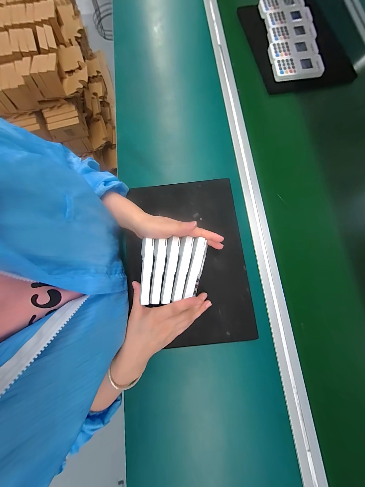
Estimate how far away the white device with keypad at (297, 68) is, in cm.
46.5
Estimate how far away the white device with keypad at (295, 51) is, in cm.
47.7
